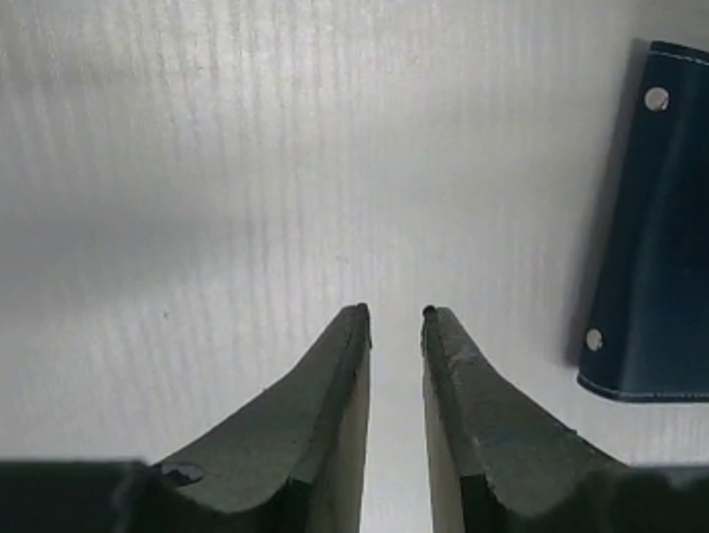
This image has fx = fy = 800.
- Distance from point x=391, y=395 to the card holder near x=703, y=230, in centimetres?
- 10.5 cm
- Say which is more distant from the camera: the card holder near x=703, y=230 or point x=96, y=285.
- the card holder near x=703, y=230
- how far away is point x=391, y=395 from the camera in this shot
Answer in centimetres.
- 22.5 cm
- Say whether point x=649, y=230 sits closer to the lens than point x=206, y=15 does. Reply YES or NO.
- NO
